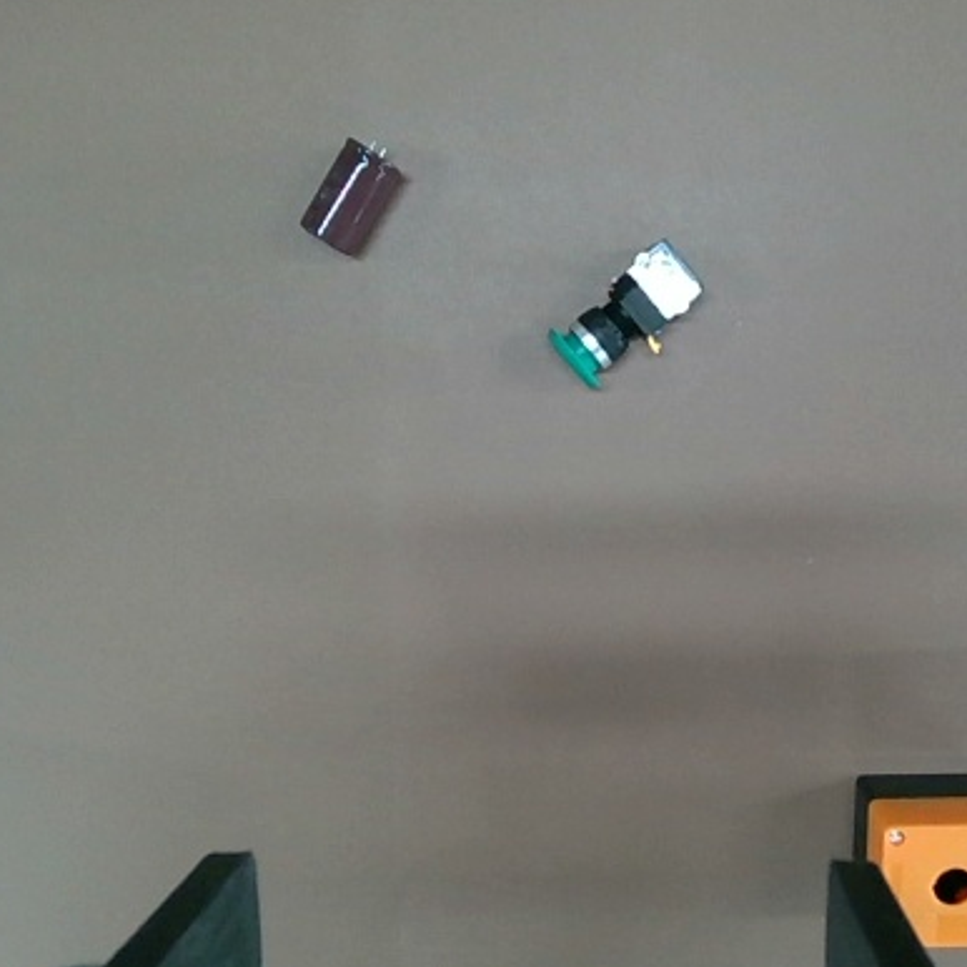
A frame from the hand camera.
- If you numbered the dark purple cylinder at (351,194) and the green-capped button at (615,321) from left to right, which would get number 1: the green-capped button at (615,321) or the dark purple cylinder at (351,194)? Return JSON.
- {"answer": "the dark purple cylinder"}
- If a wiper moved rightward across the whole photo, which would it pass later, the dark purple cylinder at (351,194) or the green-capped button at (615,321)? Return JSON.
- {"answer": "the green-capped button"}
